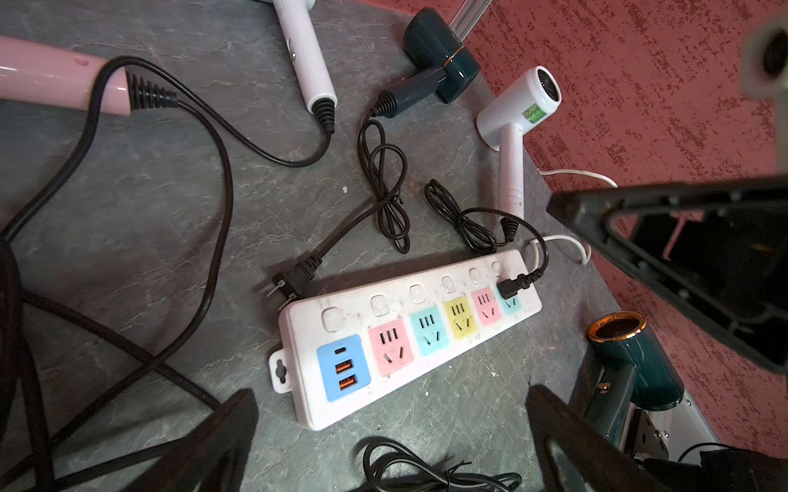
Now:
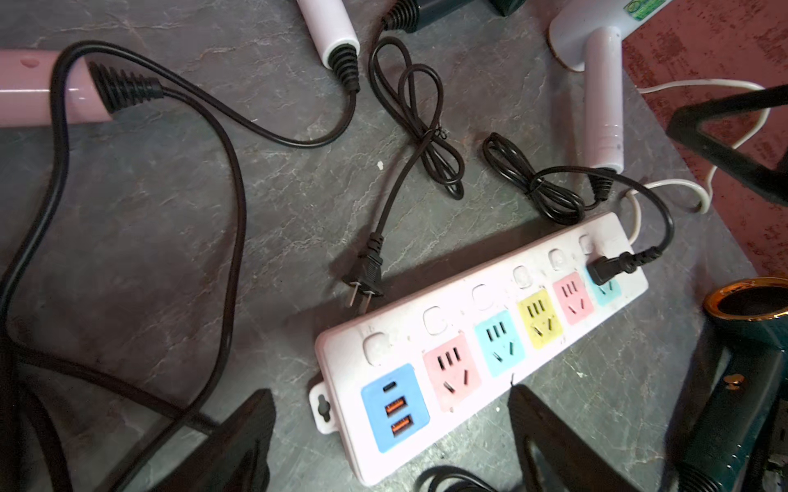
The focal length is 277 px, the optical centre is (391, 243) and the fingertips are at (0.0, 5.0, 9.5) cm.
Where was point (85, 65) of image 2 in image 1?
[124, 73]
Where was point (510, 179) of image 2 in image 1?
[444, 215]
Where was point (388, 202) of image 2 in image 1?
[350, 220]
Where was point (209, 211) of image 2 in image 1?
[200, 200]
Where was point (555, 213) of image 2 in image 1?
[476, 246]
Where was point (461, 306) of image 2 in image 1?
[400, 297]
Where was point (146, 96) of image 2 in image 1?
[164, 104]
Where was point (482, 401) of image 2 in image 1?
[414, 374]
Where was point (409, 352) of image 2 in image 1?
[358, 325]
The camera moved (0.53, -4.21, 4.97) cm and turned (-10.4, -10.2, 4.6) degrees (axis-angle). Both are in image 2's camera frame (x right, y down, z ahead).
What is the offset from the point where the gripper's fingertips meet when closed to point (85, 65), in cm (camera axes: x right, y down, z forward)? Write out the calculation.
In image 1: (124, 73)
Lens distortion: small
Without the rotation = (124, 73) rotated by (10.4, 10.2, -4.6) degrees = (168, 49)
Shift in x = 168 − 85 = 83 px
Pixels from centre = 168 − 391 = -223 px
Depth = (focal length × move right − pixels from centre × move ahead) / shift = (277 × 0.53 − (-223) × 4.97) / 83 = (146.81 − (-1108.31)) / 83 = 1255.12 / 83 = 15.1 cm
Right of the camera ≈ -16.7 cm
Down from the camera ≈ -9.1 cm
Offset = (right, down, depth) − fingertips = (-16.7, -9.1, 15.1) − (0.0, 5.0, 9.5) = (-16.7, -14.1, 5.6) cm
Between the fingers? no
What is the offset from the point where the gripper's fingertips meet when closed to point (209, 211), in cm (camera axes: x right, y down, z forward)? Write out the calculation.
In image 1: (200, 200)
Lens distortion: small
Without the rotation = (200, 200) rotated by (10.4, 10.2, -4.6) degrees = (255, 166)
Shift in x = 255 − 209 = 46 px
Pixels from centre = 255 − 391 = -136 px
Depth = (focal length × move right − pixels from centre × move ahead) / shift = (277 × 0.53 − (-136) × 4.97) / 46 = (146.81 − (-675.92)) / 46 = 822.73 / 46 = 17.9 cm
Right of the camera = (x − centre x) × depth / focal length = (209 − 391) × 17.9 / 277 = -11.8 cm
Down from the camera = (y − centre y) × depth / focal length = (211 − 243) × 17.9 / 277 = -2.1 cm
Offset = (right, down, depth) − fingertips = (-11.8, -2.1, 17.9) − (0.0, 5.0, 9.5) = (-11.8, -7.1, 8.4) cm
Between the fingers? no
